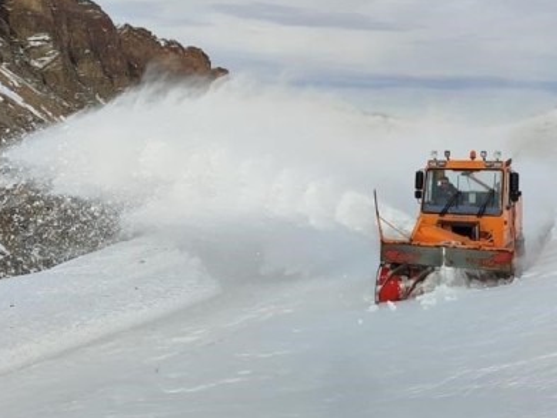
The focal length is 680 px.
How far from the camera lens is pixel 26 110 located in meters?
47.1

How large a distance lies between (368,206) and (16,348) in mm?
12370

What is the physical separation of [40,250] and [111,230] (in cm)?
440

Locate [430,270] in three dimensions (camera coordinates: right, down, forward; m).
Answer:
(2.93, 1.18, 12.78)

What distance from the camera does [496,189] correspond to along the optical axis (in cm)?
1338

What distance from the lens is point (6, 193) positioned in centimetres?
3002

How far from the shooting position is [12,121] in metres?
41.1

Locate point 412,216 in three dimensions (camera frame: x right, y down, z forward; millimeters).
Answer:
(4108, 219, 20439)

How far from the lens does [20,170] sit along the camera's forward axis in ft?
104

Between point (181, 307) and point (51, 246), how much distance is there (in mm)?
13199

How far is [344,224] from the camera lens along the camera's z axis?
2063cm

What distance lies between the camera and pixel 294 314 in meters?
12.4

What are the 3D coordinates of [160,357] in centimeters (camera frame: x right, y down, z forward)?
(-175, 222, 1037)

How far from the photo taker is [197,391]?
840cm

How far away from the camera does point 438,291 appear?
1237 centimetres
